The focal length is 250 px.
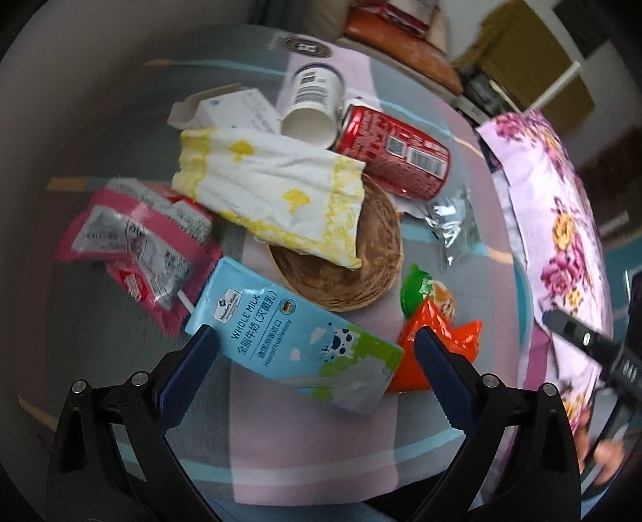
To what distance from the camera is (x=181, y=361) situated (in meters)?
0.077

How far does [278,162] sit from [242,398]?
157 mm

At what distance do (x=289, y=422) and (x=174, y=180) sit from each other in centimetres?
18.7

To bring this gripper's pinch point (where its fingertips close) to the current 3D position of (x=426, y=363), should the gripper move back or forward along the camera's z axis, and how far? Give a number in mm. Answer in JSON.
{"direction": "back", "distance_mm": 35}

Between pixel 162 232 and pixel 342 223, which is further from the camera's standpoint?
pixel 342 223

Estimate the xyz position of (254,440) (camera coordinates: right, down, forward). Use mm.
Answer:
(-42, 123, 134)

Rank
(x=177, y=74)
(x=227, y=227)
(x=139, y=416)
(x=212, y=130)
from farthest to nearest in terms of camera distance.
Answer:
(x=177, y=74) > (x=227, y=227) > (x=212, y=130) > (x=139, y=416)

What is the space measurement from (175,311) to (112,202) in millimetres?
75

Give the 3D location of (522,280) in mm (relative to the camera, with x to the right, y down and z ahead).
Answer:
(469, 42, 408)

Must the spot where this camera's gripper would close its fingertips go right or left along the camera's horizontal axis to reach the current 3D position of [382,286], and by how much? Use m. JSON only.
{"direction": "right", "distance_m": 0.049}

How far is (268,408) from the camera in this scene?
0.145 metres

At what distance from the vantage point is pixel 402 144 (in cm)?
16.7

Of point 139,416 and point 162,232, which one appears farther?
point 162,232

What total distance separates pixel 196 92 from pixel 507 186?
0.816 metres

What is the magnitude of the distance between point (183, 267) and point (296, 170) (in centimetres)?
9.1

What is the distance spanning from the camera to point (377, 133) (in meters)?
0.162

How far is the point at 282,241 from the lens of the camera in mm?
140

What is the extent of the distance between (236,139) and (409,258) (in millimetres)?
176

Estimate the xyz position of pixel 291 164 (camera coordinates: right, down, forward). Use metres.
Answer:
(-0.015, -0.063, 0.150)

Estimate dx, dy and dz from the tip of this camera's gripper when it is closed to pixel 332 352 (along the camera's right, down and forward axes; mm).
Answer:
(10, 16, 1)

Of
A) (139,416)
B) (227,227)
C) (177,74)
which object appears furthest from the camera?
(177,74)

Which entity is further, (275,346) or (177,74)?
(177,74)

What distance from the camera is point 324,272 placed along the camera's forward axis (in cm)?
18.5

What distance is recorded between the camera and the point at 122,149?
0.512 feet

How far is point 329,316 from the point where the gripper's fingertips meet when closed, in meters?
0.011

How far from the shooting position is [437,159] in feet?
0.550

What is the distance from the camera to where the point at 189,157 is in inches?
5.64
